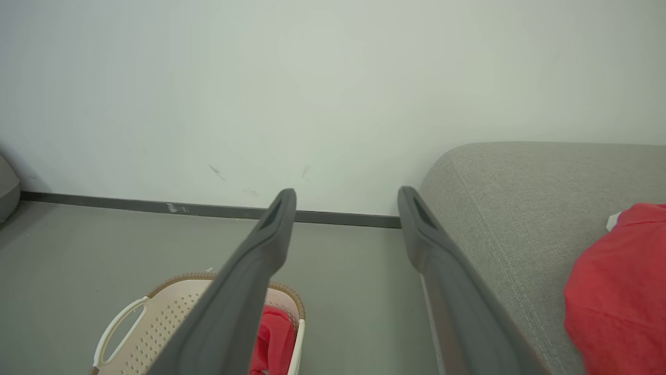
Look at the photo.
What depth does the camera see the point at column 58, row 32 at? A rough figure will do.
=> In this image, the depth of the point at column 58, row 32 is roughly 54 centimetres.
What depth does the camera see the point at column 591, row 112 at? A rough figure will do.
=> In this image, the depth of the point at column 591, row 112 is roughly 49 centimetres.
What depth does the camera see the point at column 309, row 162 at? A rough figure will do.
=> In this image, the depth of the point at column 309, row 162 is roughly 66 centimetres.
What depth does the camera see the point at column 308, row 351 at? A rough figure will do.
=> In this image, the depth of the point at column 308, row 351 is roughly 50 centimetres.
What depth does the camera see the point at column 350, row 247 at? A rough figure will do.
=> In this image, the depth of the point at column 350, row 247 is roughly 71 centimetres.
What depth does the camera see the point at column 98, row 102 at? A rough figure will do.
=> In this image, the depth of the point at column 98, row 102 is roughly 64 centimetres.
